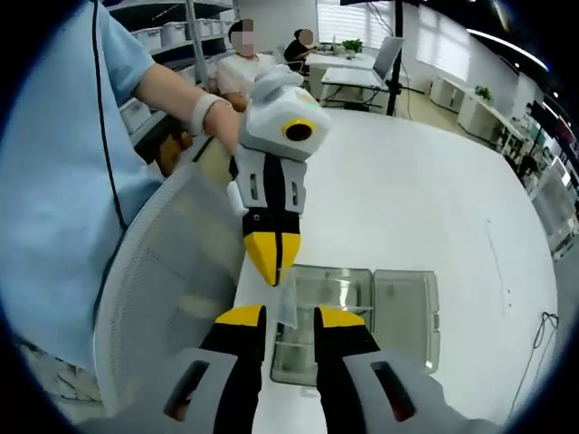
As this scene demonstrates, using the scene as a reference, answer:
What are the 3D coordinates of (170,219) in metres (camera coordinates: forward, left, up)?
(0.232, 0.168, 0.003)

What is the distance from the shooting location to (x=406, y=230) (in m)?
0.31

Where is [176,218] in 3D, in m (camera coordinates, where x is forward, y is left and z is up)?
(0.242, 0.164, 0.004)

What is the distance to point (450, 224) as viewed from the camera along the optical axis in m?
0.31

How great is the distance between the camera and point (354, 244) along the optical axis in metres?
0.31

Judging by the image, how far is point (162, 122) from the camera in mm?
1151

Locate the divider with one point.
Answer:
(286, 304)

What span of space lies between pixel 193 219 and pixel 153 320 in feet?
0.56

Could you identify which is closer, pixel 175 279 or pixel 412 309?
pixel 412 309

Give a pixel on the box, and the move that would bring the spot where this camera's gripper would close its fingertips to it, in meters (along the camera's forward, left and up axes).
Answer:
[402, 311], offset (0.088, -0.152, -0.064)

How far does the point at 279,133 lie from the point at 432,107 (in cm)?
436.7

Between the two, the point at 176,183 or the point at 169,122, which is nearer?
the point at 176,183

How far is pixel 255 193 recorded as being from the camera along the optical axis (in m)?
0.17

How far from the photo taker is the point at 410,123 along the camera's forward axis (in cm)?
56.7

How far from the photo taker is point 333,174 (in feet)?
1.35

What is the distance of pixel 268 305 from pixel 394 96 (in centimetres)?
97.7

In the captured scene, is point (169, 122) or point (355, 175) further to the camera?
point (169, 122)

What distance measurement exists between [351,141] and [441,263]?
15.25 inches

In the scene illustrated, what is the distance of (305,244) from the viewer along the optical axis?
31.7cm
